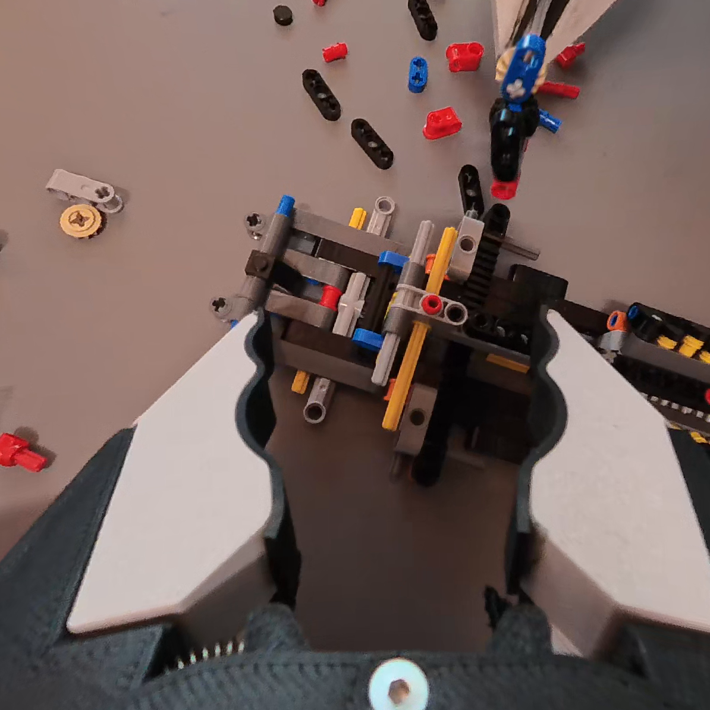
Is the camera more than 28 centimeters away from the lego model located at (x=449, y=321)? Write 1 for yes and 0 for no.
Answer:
0
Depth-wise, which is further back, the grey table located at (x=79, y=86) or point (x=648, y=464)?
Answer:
the grey table located at (x=79, y=86)
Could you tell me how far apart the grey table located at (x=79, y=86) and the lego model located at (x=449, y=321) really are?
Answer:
approx. 17.0 centimeters
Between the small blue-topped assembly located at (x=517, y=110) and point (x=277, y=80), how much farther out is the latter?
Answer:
approx. 8.5 centimeters
